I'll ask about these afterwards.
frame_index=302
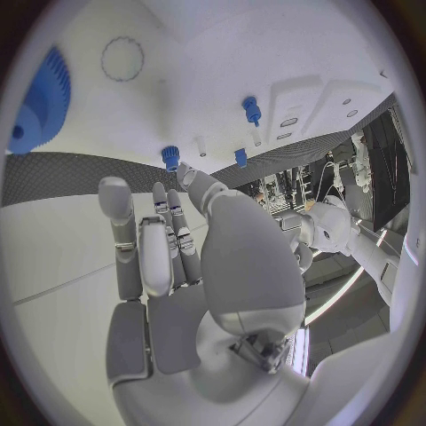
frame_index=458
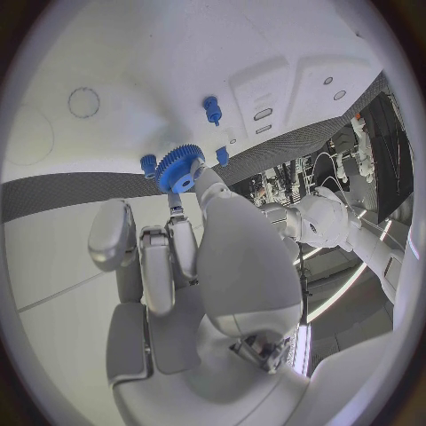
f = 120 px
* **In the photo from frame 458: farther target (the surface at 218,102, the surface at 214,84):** surface at 218,102
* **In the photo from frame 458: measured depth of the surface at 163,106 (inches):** 3
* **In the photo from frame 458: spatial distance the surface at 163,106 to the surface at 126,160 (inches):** 3
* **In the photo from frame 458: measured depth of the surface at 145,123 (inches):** 4
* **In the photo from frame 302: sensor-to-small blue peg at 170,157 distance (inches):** 5
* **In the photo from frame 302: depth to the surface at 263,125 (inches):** 5
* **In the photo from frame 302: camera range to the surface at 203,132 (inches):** 5
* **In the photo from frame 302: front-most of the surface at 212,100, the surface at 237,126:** surface at 212,100
